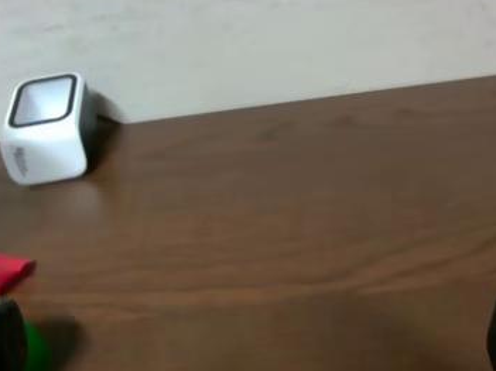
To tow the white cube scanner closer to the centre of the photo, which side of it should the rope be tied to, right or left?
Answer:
Right
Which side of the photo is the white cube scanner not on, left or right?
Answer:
Right
